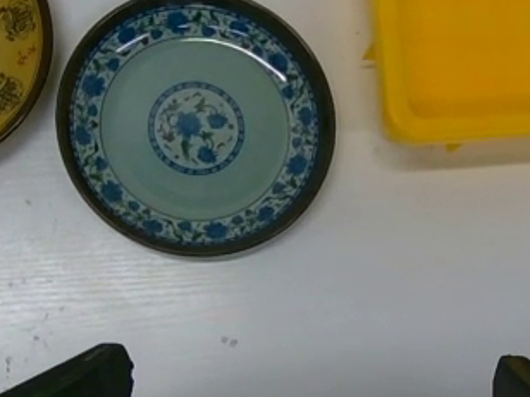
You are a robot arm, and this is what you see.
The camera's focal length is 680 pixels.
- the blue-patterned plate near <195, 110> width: 14.9 centimetres
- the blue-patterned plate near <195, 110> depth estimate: 38.3 centimetres
